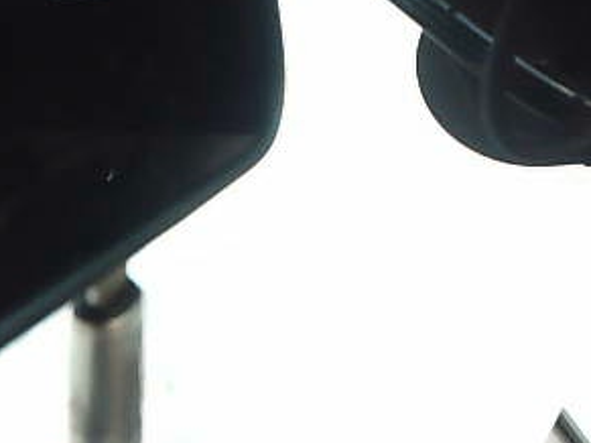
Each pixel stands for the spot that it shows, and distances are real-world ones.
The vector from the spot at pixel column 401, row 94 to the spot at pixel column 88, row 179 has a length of fifty-four centimetres.
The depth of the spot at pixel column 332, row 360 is forty-one centimetres.
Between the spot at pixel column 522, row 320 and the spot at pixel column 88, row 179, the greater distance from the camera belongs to the spot at pixel column 522, row 320.
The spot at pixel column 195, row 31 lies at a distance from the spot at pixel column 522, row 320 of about fifty centimetres.
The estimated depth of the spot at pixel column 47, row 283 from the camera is seven centimetres.
